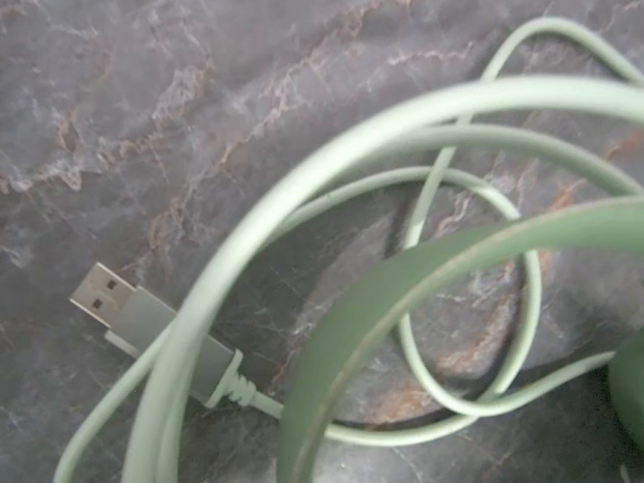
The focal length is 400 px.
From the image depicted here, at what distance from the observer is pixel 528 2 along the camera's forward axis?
174mm

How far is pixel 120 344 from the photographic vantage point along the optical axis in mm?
100

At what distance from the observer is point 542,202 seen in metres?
0.164

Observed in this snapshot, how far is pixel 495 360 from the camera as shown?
5.85 inches

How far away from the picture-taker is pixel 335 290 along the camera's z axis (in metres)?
0.132

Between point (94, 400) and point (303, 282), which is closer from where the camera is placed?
point (94, 400)

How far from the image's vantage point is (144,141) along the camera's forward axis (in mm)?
118

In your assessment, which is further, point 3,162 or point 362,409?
point 362,409

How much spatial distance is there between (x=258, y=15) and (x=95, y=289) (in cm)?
9.6

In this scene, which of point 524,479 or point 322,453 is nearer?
point 322,453

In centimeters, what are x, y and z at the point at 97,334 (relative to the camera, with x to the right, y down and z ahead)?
(-6.4, 2.5, 10.5)

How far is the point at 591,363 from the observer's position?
0.159 metres

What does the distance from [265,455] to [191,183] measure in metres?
0.081

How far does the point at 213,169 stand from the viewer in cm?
12.4

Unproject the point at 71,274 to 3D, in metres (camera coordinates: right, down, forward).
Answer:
(-0.072, 0.009, 0.105)

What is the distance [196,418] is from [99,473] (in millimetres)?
30

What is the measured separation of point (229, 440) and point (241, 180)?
0.244 ft
